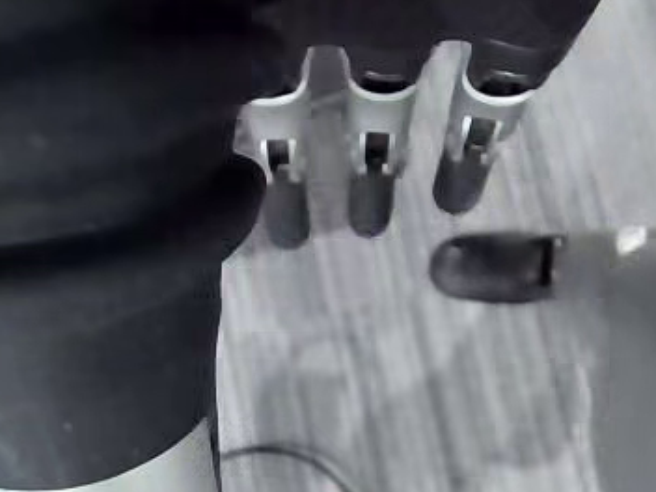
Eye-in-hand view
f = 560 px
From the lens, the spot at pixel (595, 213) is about 52.6 centimetres away.
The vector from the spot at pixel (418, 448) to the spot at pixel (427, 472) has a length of 2.5 centimetres.
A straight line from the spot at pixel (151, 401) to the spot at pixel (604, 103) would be 57.9 centimetres long.
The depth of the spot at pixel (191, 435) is 7.1 centimetres.
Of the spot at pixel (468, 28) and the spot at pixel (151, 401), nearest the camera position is the spot at pixel (151, 401).
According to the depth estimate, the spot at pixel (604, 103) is 54.2 centimetres from the camera.
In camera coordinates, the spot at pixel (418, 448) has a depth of 54.7 centimetres.
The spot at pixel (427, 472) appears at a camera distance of 54.0 centimetres.
